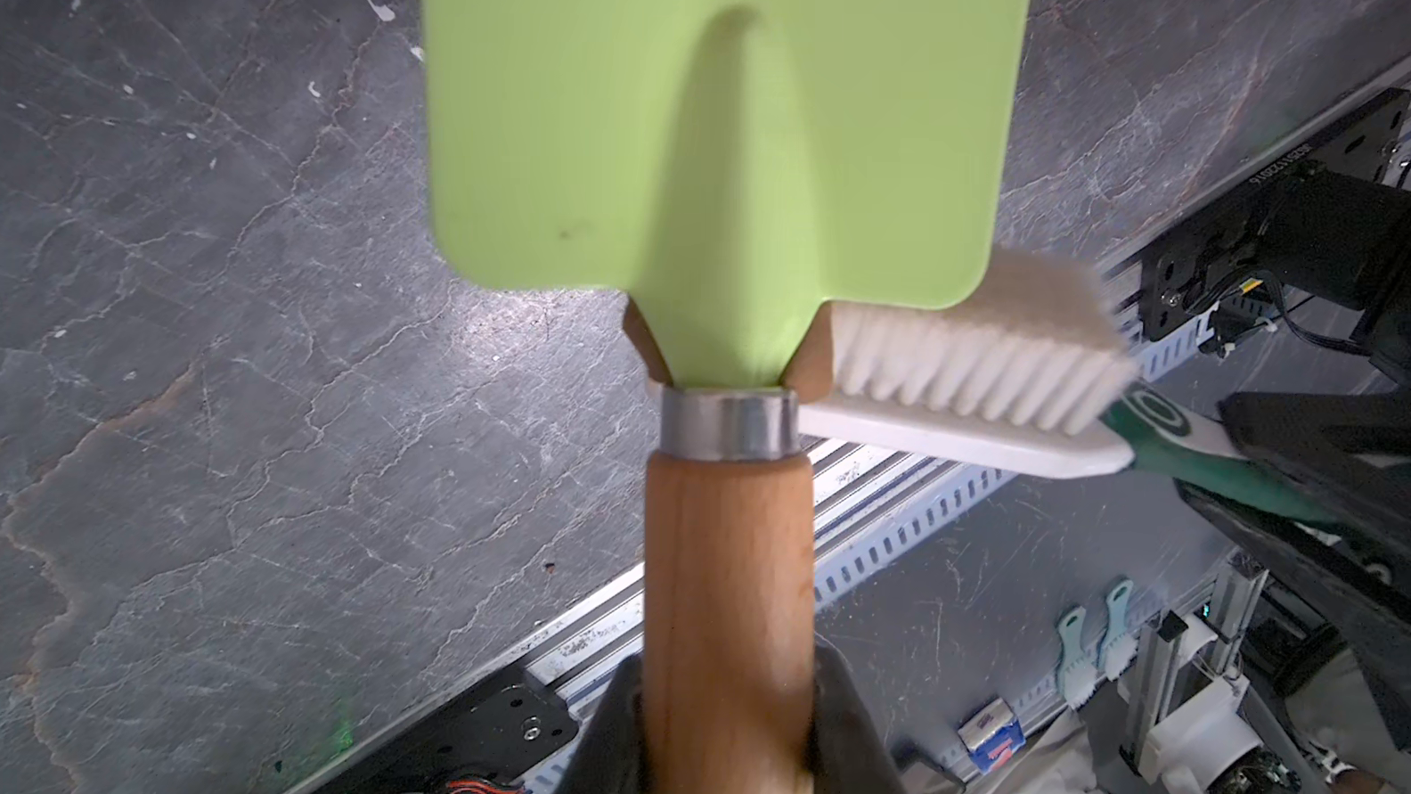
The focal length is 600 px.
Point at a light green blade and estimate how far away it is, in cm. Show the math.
Position in the image: (726, 26)
Endpoints: (428, 114), (1007, 114)
Apparent span = 1007 - 428 = 579 px
Real span ≈ 7.0 cm
Distance = focal length × real span / apparent span = 600 × 7.0 / 579 = 7.3 cm
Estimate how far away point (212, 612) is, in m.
0.23
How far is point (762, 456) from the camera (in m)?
0.07
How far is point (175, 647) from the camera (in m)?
0.23
